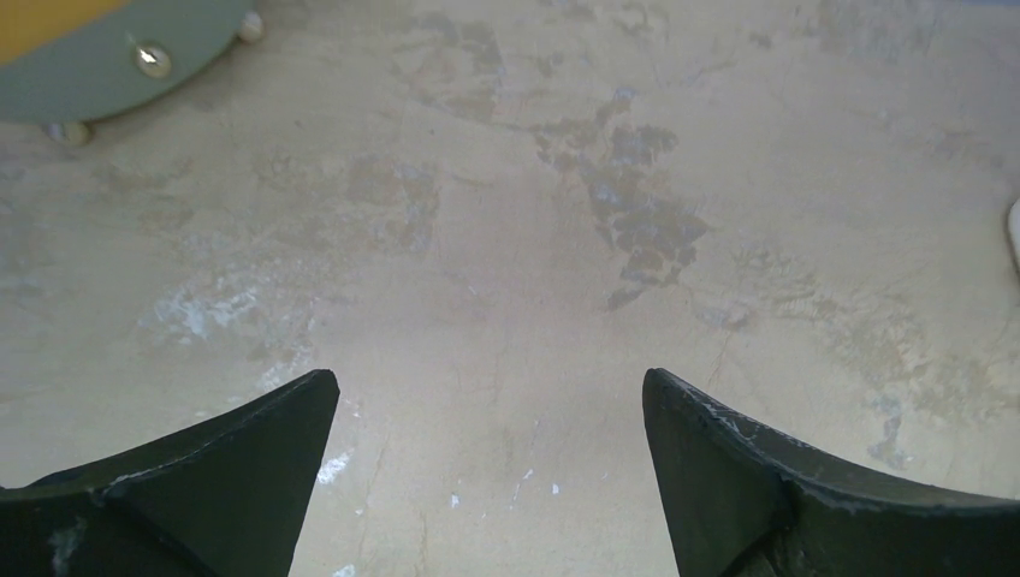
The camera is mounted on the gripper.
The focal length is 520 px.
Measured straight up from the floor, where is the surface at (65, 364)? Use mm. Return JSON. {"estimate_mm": 0}
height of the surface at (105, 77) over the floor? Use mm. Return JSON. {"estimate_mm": 59}
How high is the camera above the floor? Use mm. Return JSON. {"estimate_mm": 386}
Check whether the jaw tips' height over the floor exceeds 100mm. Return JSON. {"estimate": true}
